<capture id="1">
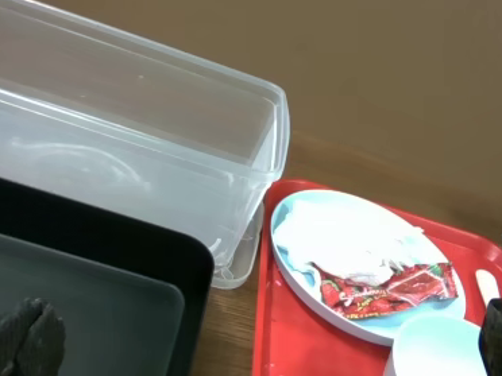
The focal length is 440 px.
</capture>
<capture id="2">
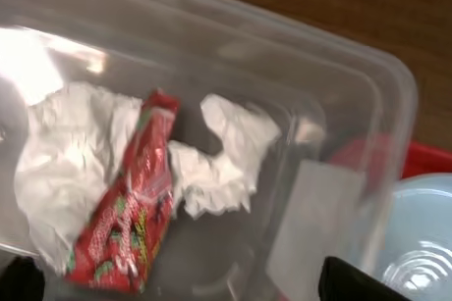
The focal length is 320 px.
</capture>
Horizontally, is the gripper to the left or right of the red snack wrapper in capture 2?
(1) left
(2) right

(2)

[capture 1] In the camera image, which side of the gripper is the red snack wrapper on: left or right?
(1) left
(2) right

(2)

